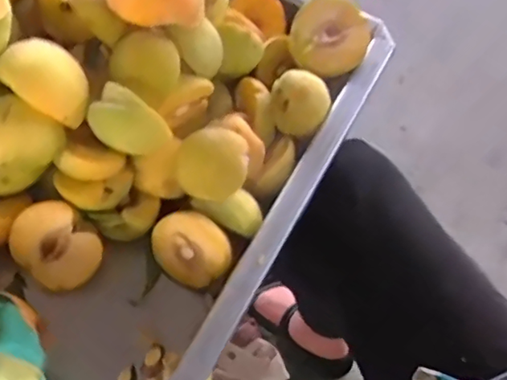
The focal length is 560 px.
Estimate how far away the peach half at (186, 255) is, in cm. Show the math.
Edge pixels: (151, 250), (232, 250)
Physical size ≈ 6.6 cm
Size in the image = 232 − 151 = 81 px
Distance from the camera = focal length × physical size / size in the image = 560 × 6.6 / 81 = 45.6 cm
